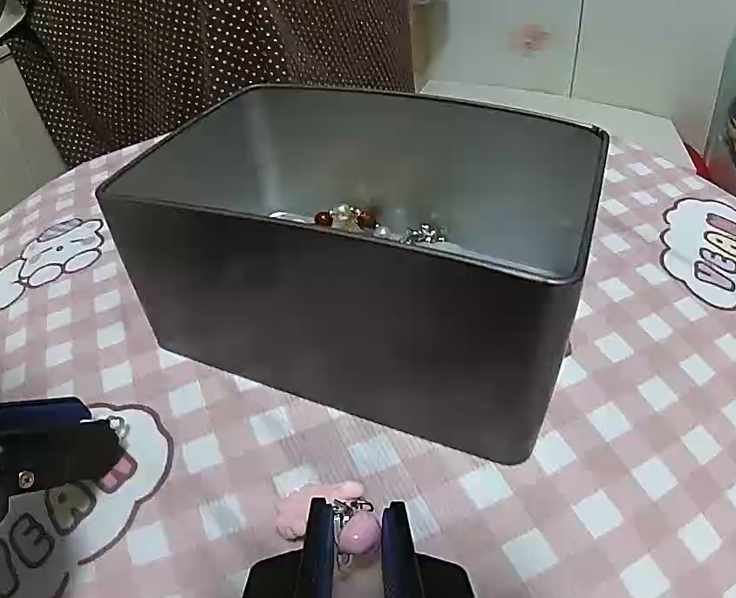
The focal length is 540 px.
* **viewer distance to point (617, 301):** 19.8 cm
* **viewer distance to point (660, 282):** 20.6 cm
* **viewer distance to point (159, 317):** 17.9 cm
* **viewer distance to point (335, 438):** 15.8 cm
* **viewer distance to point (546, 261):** 20.8 cm
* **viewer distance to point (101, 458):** 14.5 cm
